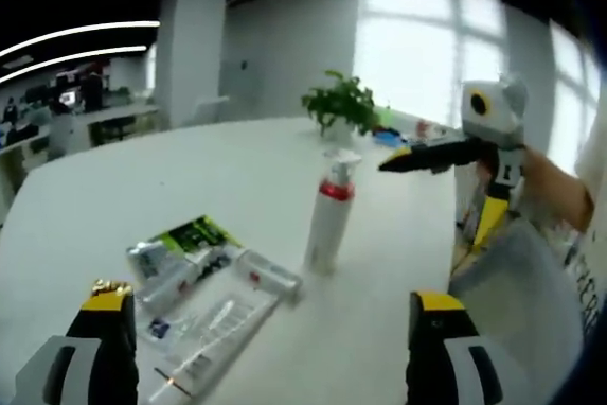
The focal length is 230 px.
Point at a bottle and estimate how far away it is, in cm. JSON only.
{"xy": [337, 189], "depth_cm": 24.5}
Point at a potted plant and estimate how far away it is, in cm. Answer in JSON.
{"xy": [342, 108], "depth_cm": 92.2}
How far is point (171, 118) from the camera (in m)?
2.554
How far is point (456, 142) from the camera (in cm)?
19.6
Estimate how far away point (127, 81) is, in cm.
386.9
